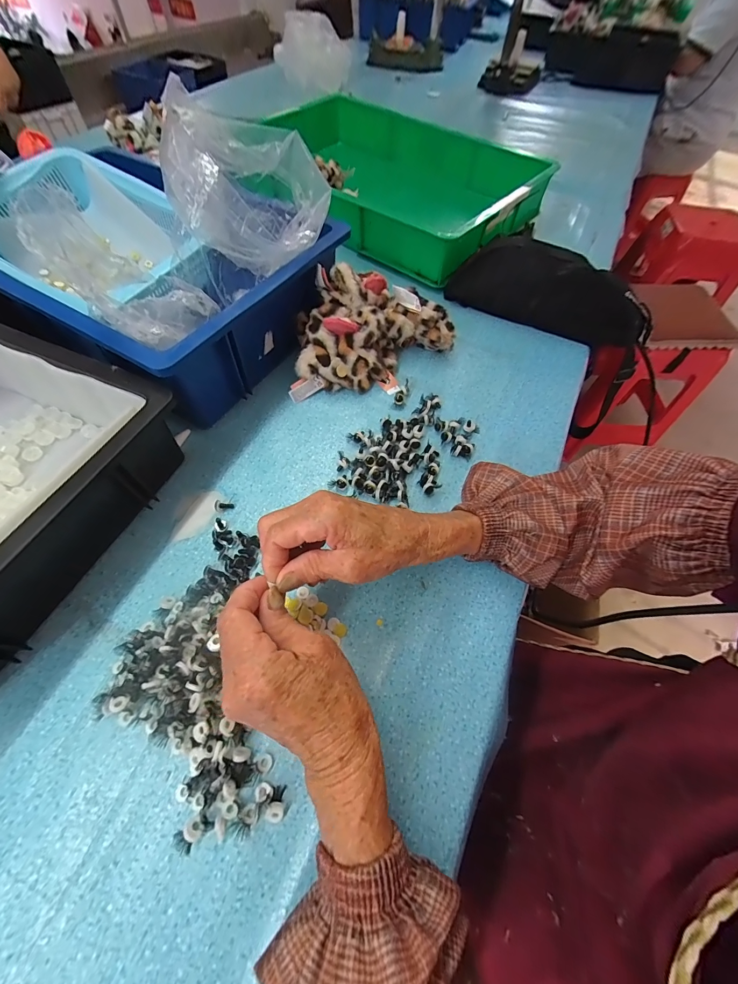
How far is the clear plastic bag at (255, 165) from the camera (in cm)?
37.9
